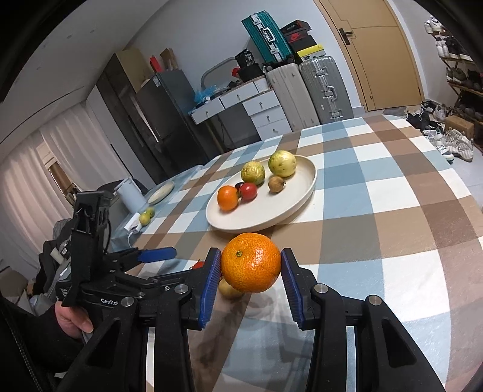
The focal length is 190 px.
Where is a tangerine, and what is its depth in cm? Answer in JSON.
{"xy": [251, 267], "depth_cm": 10.7}
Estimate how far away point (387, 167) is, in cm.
22.5
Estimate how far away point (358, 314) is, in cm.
6.2
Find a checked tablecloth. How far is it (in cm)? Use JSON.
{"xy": [377, 211], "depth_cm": 18.3}
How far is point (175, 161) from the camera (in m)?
2.390
